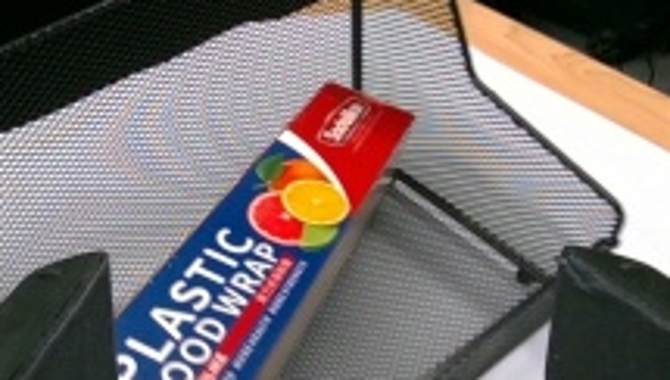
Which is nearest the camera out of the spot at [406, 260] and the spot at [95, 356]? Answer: The spot at [95, 356].
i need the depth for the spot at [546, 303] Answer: Approximately 30.9 cm.
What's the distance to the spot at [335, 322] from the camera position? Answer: Approximately 34.6 cm.
